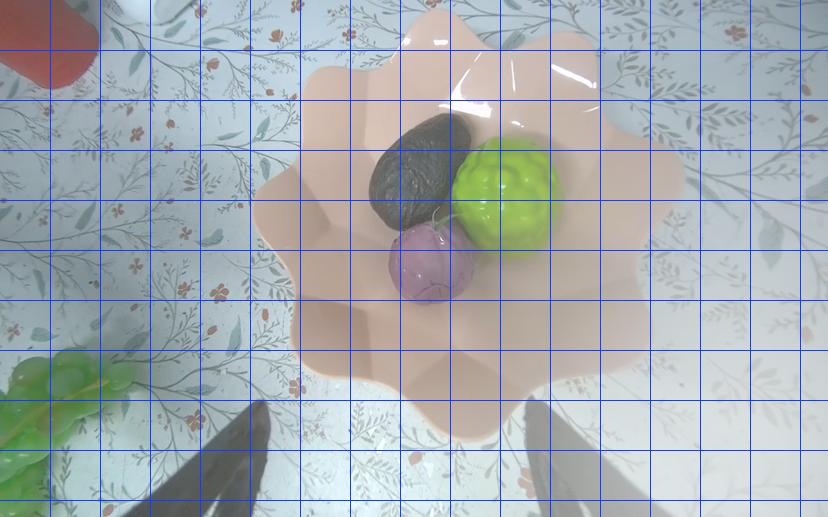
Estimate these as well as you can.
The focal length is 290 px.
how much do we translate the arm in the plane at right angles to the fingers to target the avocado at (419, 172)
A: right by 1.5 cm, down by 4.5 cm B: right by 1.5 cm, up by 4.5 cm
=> B
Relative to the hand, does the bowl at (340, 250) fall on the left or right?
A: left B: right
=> A
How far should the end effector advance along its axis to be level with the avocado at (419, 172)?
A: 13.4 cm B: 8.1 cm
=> A
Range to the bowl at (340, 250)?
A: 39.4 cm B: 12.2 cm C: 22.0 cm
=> C
